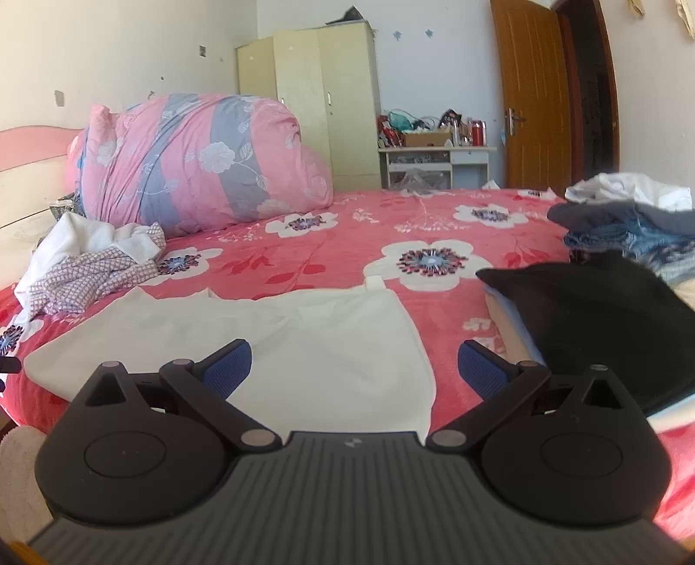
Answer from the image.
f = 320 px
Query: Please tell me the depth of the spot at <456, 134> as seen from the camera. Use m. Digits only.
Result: 2.11
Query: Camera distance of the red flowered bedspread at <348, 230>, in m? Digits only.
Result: 0.85
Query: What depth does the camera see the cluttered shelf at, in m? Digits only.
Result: 2.10
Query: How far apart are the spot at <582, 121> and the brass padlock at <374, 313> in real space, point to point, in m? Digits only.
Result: no brass padlock in view
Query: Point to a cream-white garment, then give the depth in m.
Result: <304, 343>, 0.35 meters
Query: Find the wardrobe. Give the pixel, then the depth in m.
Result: <317, 100>, 2.12 meters
